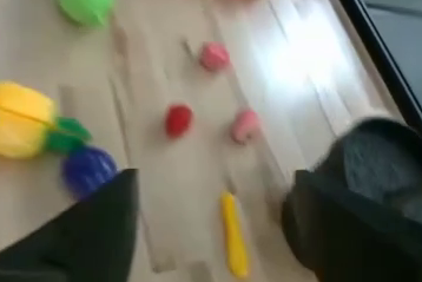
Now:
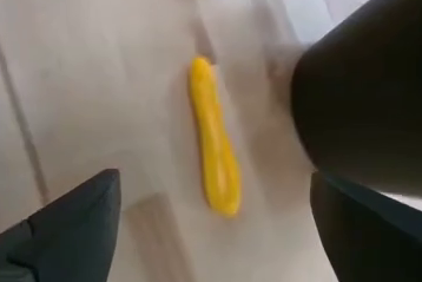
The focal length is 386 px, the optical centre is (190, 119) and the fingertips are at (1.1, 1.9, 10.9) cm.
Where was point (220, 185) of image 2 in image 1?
[236, 259]
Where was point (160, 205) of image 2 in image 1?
[204, 268]
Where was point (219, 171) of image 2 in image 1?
[236, 252]
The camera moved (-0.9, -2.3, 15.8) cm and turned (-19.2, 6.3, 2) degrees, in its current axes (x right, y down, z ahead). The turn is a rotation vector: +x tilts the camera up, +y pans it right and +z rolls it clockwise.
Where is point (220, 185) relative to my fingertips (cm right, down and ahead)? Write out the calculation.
Same point in image 1: (236, 259)
Lens distortion: small
Without the rotation = (236, 259) rotated by (19.2, -6.3, -2) degrees = (194, 123)
Shift in y = 123 - 185 = -62 px
Pixels from centre = 123 - 119 = 4 px
Depth = (focal length × move down - pixels from centre × move ahead) / shift = (386 × (-2.3) - 4 × 15.8) / (-62) = (-887.8 - 63.2) / (-62) = -951 / (-62) = 15.3 cm
Right of the camera = (x - centre x) × depth / focal length = (220 - 190) × 15.3 / 386 = 1.2 cm
Down from the camera = (y - centre y) × depth / focal length = (185 - 119) × 15.3 / 386 = 2.6 cm
From the fingertips = (right, down, depth) - fingertips = (1.2, 2.6, 15.3) - (1.1, 1.9, 10.9) = (0.1, 0.7, 4.4) cm
Would the fingertips close on that exact spot? no
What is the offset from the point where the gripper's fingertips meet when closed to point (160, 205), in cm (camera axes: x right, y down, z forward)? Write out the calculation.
Same point in image 1: (204, 268)
Lens distortion: small
Without the rotation = (204, 268) rotated by (19.2, -6.3, -2) degrees = (164, 132)
Shift in y = 132 - 205 = -73 px
Pixels from centre = 132 - 119 = 13 px
Depth = (focal length × move down - pixels from centre × move ahead) / shift = (386 × (-2.3) - 13 × 15.8) / (-73) = (-887.8 - 205.4) / (-73) = -1093.2 / (-73) = 15.0 cm
Right of the camera = (x - centre x) × depth / focal length = (160 - 190) × 15.0 / 386 = -1.2 cm
Down from the camera = (y - centre y) × depth / focal length = (205 - 119) × 15.0 / 386 = 3.3 cm
From the fingertips = (right, down, depth) - fingertips = (-1.2, 3.3, 15.0) - (1.1, 1.9, 10.9) = (-2.3, 1.4, 4.1) cm
Would the fingertips close on that exact spot? no
